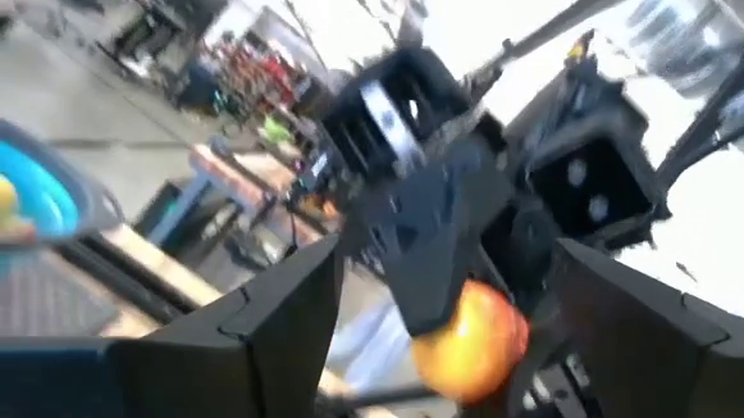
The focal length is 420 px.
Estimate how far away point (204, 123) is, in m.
5.25
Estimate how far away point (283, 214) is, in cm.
170.0
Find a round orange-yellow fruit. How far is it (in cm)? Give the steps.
Location: (468, 354)
Edge pixels: (432, 388), (511, 304)
Apparent size = sqrt((511 - 432)**2 + (388 - 304)**2) = 115 px
Real size ~ 3.3 cm
Distance = focal length * real size / apparent size = 420 * 3.3 / 115 = 12.1 cm
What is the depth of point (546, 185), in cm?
18.6
